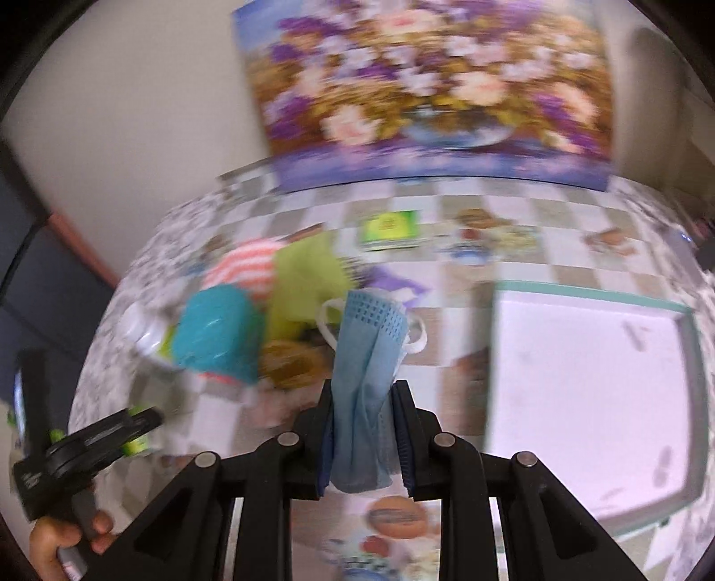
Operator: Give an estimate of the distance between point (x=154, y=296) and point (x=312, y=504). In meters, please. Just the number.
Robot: 0.472
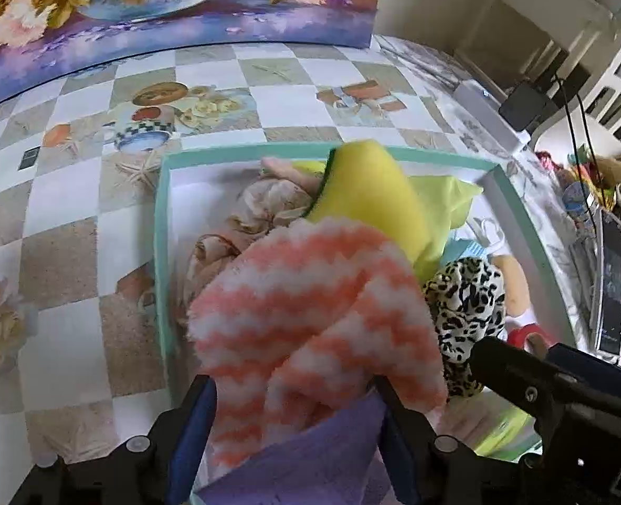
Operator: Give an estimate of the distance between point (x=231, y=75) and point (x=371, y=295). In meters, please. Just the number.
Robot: 0.281
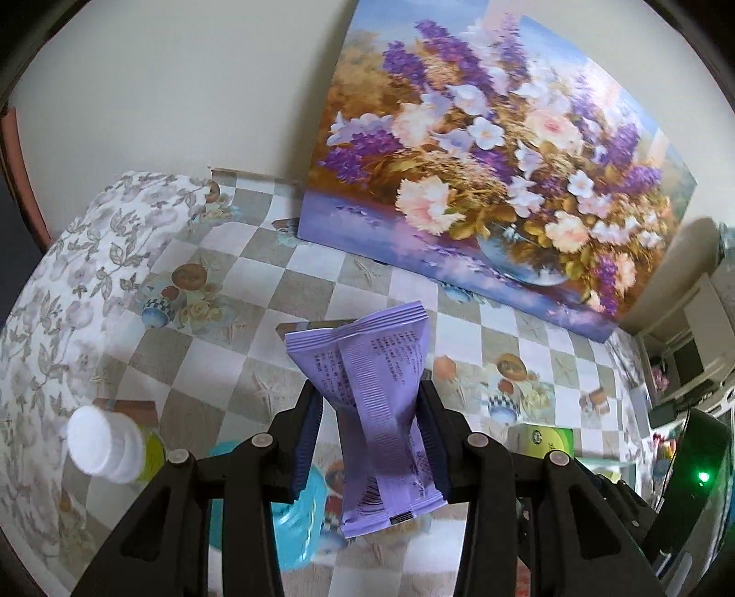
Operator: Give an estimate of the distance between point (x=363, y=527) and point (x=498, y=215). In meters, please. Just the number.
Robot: 0.353
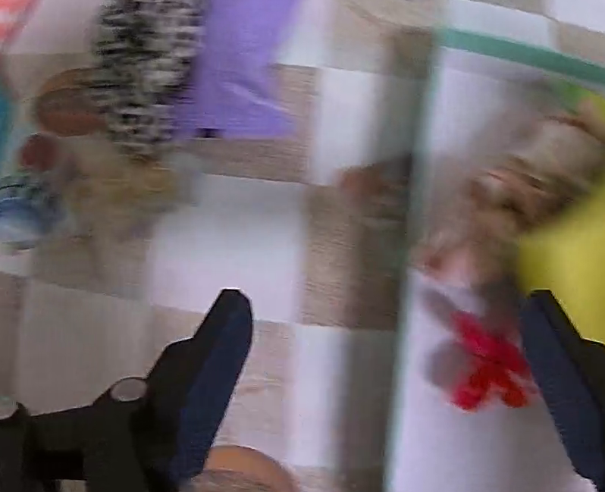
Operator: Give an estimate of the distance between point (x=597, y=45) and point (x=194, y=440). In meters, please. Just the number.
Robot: 0.292
